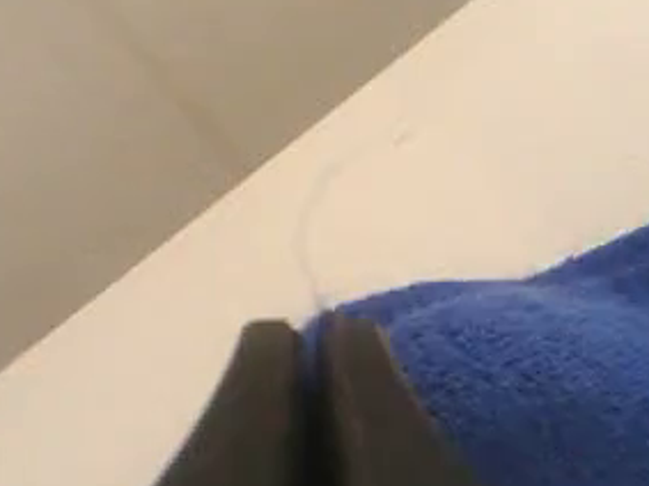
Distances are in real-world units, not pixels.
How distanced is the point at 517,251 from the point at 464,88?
3.53 inches

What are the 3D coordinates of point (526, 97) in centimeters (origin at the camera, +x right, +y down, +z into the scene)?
(8.2, -5.9, 45.4)

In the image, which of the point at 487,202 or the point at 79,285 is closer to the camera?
the point at 487,202

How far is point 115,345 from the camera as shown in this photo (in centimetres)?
47.9

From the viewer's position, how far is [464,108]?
1.527 feet

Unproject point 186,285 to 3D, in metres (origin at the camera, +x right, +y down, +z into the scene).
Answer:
(-0.058, 0.018, 0.480)

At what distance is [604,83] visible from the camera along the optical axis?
0.440 meters

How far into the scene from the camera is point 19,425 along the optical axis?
0.478m

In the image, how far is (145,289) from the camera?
1.604 ft

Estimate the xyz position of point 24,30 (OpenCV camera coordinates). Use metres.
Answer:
(-0.146, -0.102, 0.535)

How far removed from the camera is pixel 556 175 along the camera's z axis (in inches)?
16.77

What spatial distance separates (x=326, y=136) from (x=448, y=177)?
0.068 metres

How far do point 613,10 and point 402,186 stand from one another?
114 millimetres

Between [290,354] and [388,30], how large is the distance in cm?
59.7

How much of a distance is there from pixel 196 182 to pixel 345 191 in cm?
19.2

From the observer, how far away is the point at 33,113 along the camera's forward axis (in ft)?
1.829

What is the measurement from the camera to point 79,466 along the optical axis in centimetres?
45.1

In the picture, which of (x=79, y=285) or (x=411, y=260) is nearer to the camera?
(x=411, y=260)

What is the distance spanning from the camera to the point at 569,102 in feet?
1.454

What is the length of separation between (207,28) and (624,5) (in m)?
0.236
